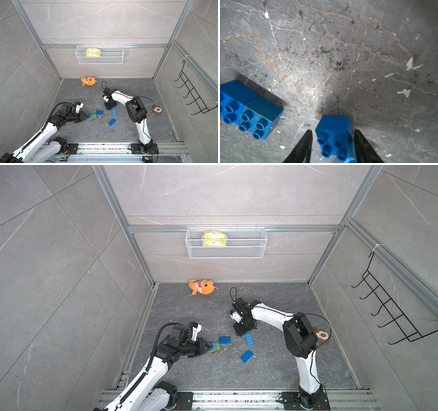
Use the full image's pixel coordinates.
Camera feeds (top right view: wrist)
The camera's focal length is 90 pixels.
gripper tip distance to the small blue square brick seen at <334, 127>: 1.3 centimeters.
